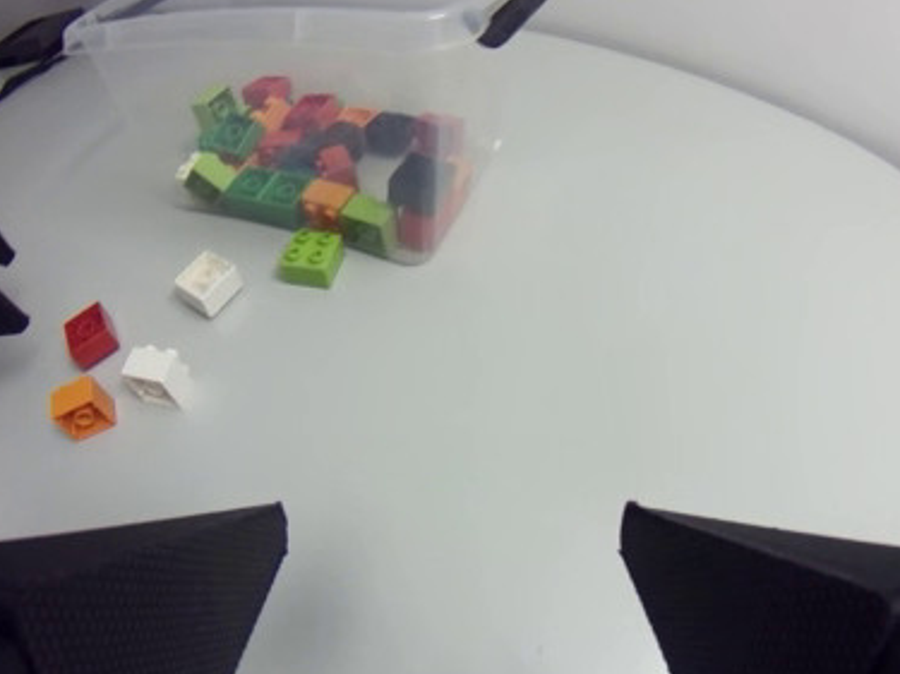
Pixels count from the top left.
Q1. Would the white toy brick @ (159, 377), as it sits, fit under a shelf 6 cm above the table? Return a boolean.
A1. True

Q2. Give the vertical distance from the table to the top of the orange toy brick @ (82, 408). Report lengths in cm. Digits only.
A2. 3

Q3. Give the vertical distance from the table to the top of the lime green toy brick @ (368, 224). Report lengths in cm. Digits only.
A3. 5

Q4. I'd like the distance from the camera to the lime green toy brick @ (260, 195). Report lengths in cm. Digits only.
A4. 34

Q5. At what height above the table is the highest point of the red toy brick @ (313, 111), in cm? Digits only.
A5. 12

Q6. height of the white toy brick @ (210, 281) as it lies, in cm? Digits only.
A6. 2

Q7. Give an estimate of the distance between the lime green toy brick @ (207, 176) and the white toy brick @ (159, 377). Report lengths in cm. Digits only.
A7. 16

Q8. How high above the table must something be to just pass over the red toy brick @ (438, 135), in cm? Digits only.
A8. 12

